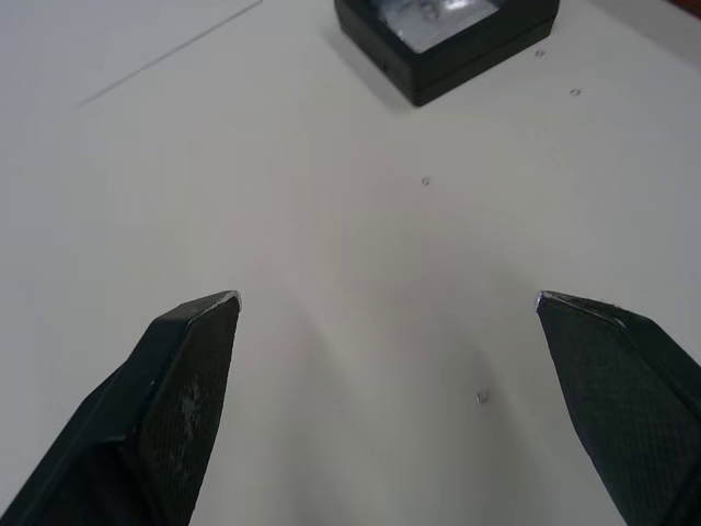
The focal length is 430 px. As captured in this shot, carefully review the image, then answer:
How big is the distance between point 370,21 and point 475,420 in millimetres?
158

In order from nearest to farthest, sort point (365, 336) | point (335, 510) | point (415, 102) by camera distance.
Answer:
point (335, 510)
point (365, 336)
point (415, 102)

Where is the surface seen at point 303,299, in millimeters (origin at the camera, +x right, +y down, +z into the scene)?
(-15, 12, 143)

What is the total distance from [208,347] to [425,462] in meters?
0.070

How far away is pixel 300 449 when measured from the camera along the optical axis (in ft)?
0.391

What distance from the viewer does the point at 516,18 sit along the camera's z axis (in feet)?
0.549

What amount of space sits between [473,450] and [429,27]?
0.169 metres

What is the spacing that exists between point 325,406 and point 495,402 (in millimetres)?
47

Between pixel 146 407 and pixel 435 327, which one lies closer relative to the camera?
pixel 146 407

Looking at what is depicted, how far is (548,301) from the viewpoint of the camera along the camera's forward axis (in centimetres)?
9.4

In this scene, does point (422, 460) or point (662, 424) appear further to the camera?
point (422, 460)

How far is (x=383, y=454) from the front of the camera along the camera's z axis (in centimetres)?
11.8

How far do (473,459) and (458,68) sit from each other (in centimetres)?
14.1

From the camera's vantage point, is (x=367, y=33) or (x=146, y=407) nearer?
(x=146, y=407)

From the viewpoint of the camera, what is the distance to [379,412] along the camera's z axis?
0.124 m

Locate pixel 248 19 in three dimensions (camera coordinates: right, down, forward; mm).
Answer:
(-54, -128, 225)

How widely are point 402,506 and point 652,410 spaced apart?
7.1 centimetres

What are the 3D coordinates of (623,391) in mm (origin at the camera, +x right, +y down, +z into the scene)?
(44, 21, 69)

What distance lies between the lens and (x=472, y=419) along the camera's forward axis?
117 mm

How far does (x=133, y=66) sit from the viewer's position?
22.6 centimetres

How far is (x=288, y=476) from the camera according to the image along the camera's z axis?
4.53 inches

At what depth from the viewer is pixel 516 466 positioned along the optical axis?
0.104 m

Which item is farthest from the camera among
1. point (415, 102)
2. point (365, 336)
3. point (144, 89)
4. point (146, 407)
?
point (144, 89)
